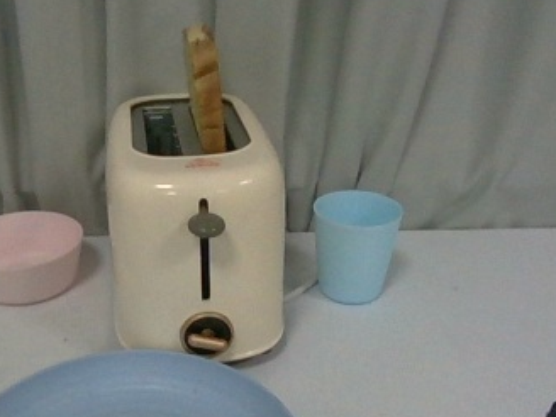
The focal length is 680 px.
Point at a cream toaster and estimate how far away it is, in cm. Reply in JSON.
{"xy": [199, 222], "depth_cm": 44.4}
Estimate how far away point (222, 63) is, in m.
0.607
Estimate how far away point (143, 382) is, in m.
0.498
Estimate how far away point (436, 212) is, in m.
0.713
